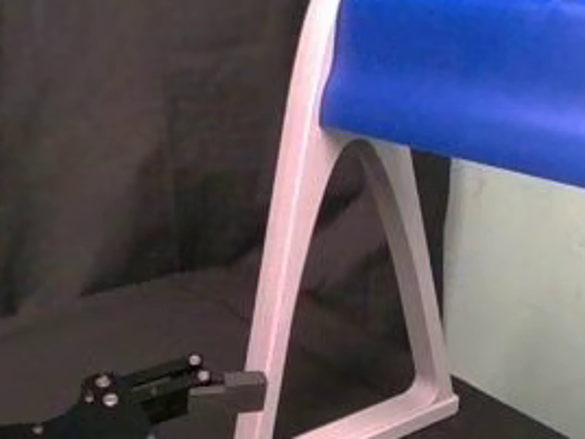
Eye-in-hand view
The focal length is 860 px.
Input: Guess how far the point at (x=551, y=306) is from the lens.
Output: 94.5 cm, roughly.
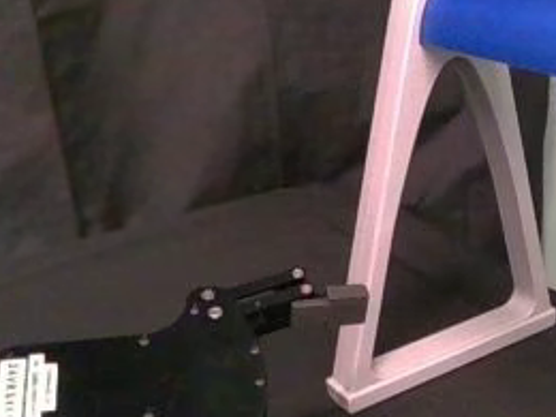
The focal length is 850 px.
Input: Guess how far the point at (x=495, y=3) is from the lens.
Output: 39.0 cm, roughly.
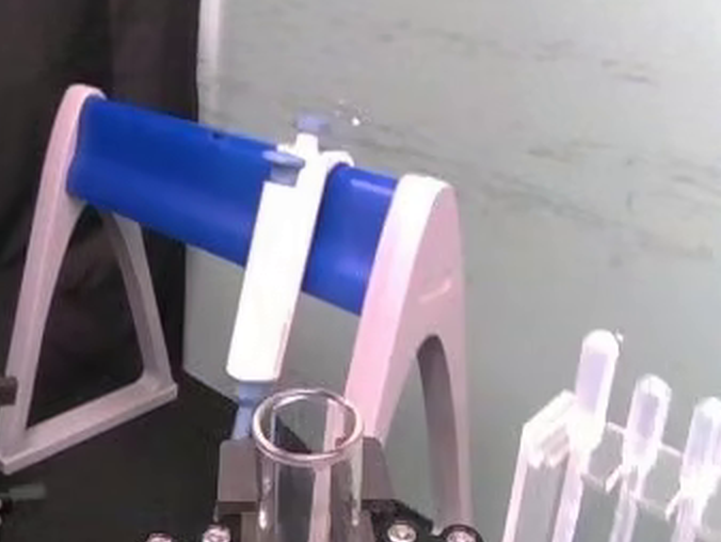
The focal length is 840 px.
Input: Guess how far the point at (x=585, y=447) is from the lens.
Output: 38.6 cm, roughly.
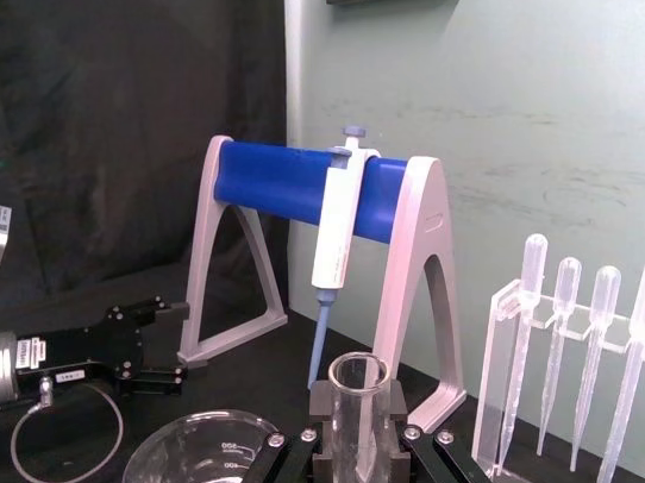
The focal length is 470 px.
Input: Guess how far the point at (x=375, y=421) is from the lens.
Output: 13.2 cm, roughly.
